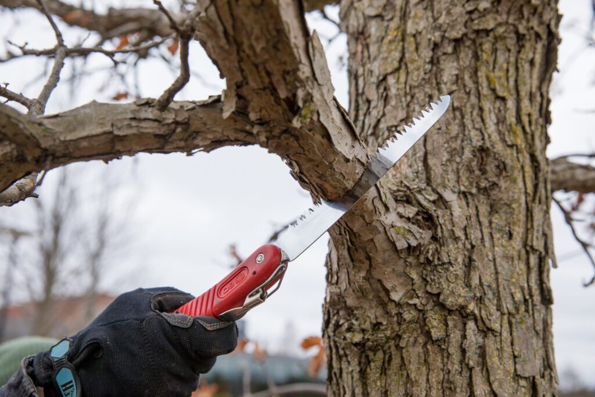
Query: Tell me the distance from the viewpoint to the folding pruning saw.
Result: About 66.5cm.
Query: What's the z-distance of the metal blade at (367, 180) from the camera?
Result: About 64.4cm.
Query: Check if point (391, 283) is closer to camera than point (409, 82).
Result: Yes.
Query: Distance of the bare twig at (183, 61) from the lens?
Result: About 62.4cm.
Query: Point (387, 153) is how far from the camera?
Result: About 65.2cm.
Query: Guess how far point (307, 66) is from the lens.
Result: About 53.8cm.
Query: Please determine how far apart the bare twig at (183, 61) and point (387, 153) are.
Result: About 20.8cm.
